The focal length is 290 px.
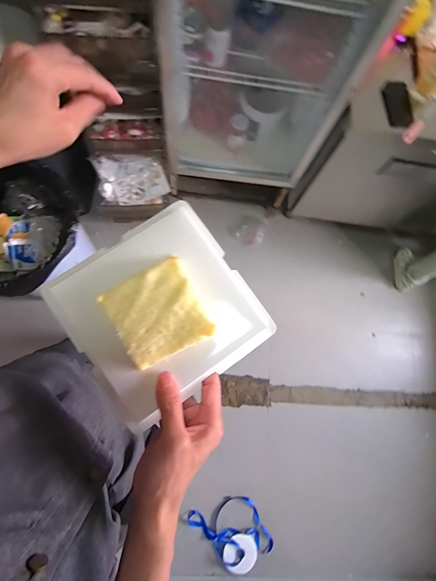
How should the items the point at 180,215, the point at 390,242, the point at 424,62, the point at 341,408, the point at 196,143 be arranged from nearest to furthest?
the point at 180,215 → the point at 424,62 → the point at 196,143 → the point at 341,408 → the point at 390,242

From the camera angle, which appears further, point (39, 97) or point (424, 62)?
point (424, 62)

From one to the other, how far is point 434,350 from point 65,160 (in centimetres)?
198.7

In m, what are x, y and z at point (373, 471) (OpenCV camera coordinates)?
(0.758, 0.883, 1.403)

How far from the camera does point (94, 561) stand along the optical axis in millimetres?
251

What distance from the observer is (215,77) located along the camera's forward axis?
0.937 m

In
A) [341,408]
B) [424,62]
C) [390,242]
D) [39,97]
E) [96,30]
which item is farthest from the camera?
[390,242]

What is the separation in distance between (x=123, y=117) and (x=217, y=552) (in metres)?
1.883

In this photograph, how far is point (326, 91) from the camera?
0.940 m

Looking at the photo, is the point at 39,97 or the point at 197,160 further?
the point at 197,160

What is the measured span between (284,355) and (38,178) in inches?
56.00

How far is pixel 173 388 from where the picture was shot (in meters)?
0.287

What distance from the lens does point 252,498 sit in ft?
4.516

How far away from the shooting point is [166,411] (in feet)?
0.899

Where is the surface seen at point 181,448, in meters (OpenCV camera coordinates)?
(-0.033, 0.142, 0.260)

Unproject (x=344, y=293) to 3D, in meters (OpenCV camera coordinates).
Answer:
(0.741, 0.020, 1.694)

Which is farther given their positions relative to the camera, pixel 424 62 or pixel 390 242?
pixel 390 242

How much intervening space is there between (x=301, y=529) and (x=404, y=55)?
1980mm

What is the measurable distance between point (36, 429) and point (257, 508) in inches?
55.97

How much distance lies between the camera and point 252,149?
135.5cm

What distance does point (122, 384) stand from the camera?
0.299 meters

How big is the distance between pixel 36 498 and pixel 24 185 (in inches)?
44.58

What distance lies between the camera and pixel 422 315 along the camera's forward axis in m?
1.644
